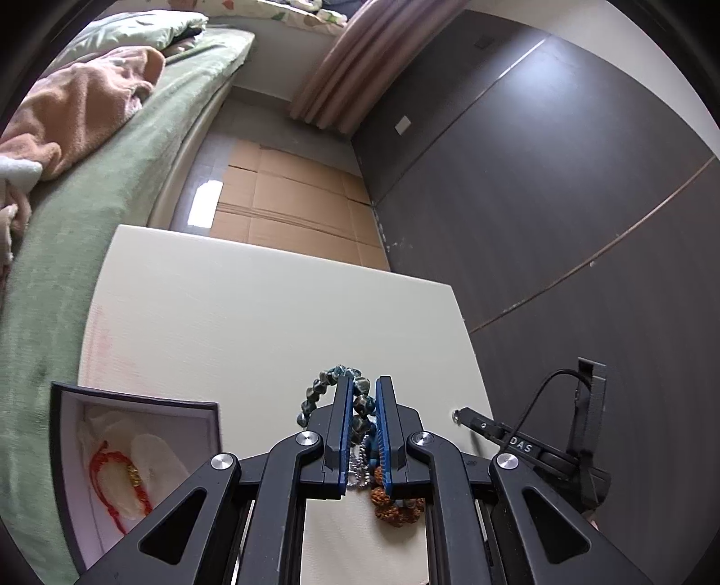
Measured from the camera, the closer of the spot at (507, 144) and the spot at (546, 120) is the spot at (546, 120).
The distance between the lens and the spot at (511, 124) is 64.8 cm.
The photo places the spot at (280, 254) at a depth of 27.0 cm.
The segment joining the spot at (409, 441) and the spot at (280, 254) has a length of 23.7 cm.
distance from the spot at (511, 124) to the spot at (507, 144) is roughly 8.3 cm
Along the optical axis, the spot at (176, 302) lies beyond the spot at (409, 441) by 10.9 cm.
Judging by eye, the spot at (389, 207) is 114.5 cm from the camera.
